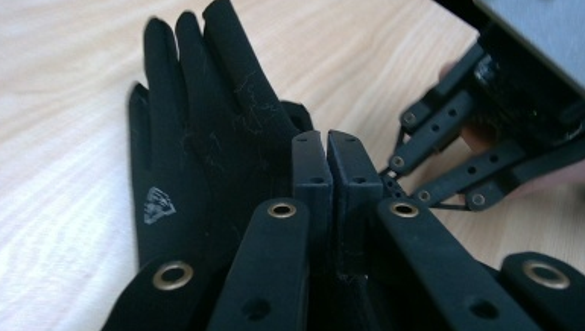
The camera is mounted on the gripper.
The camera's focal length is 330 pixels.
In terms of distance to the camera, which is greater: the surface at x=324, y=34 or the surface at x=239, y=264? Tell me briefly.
That would be the surface at x=324, y=34.
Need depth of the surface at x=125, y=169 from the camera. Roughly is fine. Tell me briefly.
Maybe 17 cm.
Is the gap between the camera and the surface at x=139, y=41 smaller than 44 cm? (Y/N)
Y.
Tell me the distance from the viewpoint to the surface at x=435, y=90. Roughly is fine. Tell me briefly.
16 cm, roughly.
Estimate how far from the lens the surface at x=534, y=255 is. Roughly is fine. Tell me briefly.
The depth is 6 cm.
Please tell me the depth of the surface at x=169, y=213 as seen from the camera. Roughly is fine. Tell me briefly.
Close to 16 cm.
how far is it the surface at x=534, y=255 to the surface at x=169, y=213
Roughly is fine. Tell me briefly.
Looks like 15 cm.
